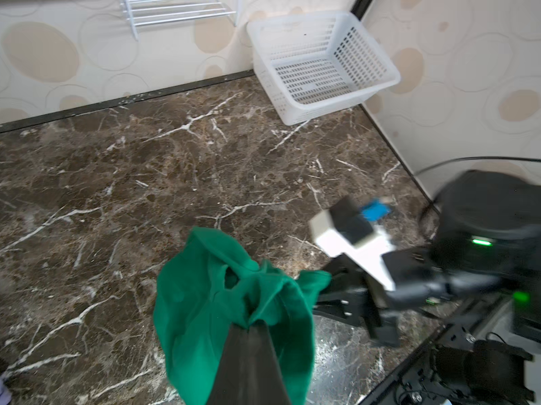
Prompt: Given the spot at (266,36) and the spot at (226,365), return the one closer to the camera.
Response: The spot at (226,365), by the look of it.

Prompt: What distance separates the spot at (385,382) from the spot at (266,36)?
Response: Approximately 756 millimetres.

Prompt: Can you tell how far the spot at (172,57) is from the camera?
Response: Approximately 502 millimetres.

Prompt: Please tell me whether the spot at (284,158) or the spot at (501,365) is farther from the camera.
Response: The spot at (284,158) is more distant.

